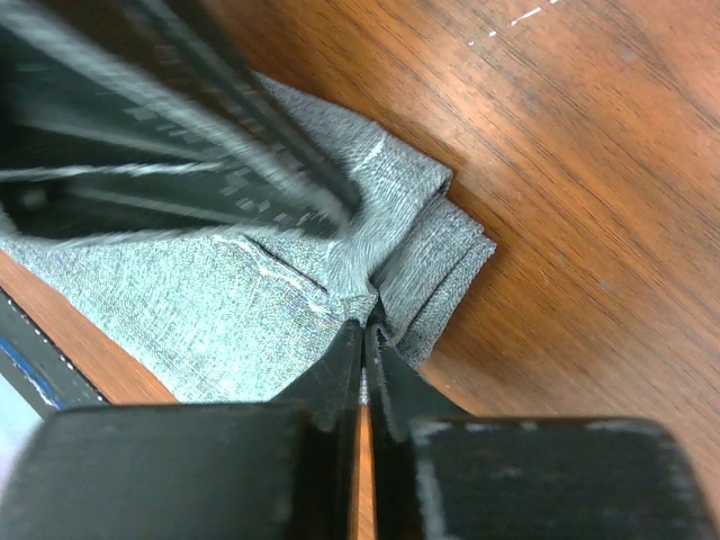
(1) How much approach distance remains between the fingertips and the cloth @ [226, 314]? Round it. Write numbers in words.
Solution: two centimetres
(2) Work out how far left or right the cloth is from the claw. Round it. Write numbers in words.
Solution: six centimetres left
